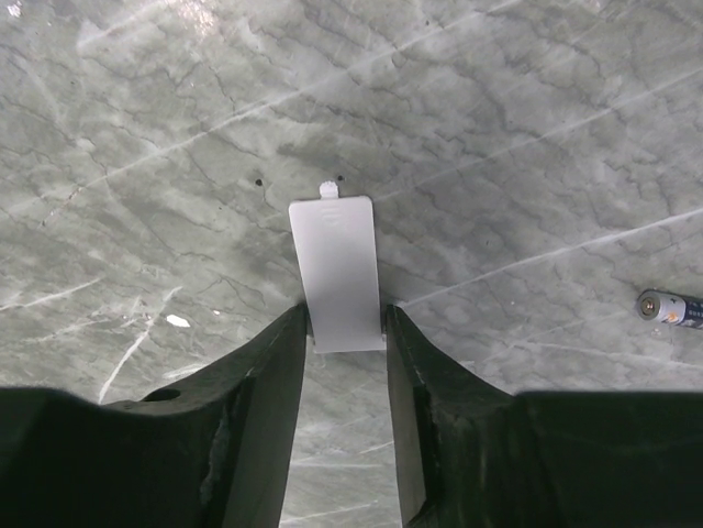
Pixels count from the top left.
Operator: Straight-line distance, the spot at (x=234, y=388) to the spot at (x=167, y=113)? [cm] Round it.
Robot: roughly 7 cm
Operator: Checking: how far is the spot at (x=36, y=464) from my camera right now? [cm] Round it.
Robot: 3 cm from the camera.
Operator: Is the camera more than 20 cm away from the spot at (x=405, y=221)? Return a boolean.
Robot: false
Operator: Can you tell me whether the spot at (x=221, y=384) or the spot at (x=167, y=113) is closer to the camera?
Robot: The spot at (x=221, y=384) is closer.
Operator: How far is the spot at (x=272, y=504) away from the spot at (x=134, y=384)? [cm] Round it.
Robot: About 11 cm, straight-line.
